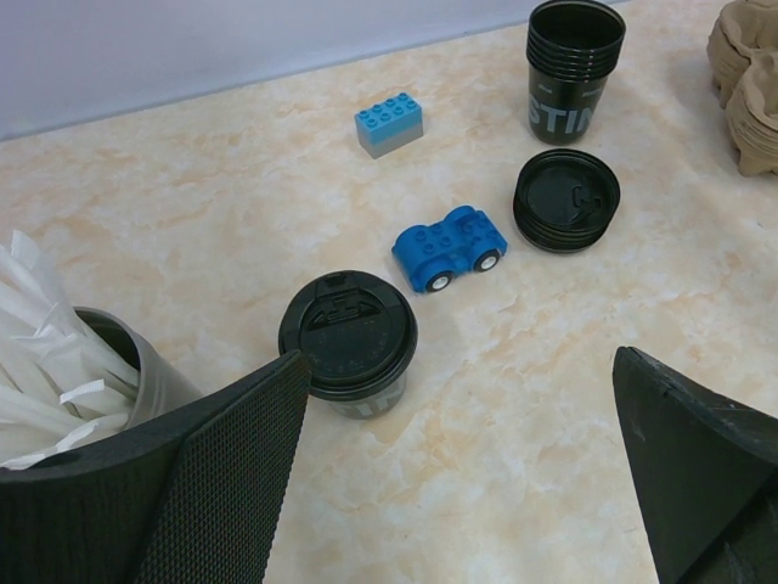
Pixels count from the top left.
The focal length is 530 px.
Along the approach direction, how far is the black lid @ (350, 321) past the fingertips? About 125 millimetres.
sideways offset the black lid @ (350, 321) vs gripper 72 millimetres to the left.
Would the gripper still be short of the blue toy car @ (461, 246) after advancing 500 millimetres in the direction it points? (Y/N) N.
